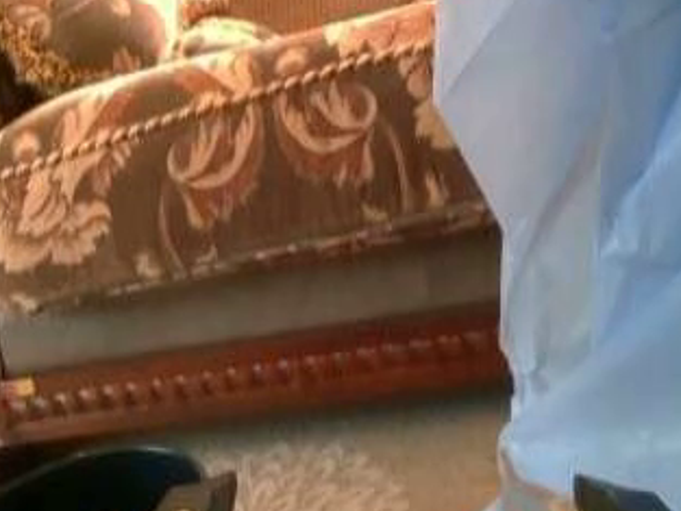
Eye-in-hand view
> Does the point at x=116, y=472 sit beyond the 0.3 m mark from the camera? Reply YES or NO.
YES
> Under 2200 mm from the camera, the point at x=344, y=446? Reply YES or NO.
YES
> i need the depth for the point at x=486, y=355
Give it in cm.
Estimated at 98.5 cm.
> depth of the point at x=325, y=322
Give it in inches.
I'd say 40.7 in.
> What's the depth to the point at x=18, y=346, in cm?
The point at x=18, y=346 sits about 109.9 cm away.
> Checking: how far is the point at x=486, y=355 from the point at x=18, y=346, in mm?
Best guess: 709 mm.
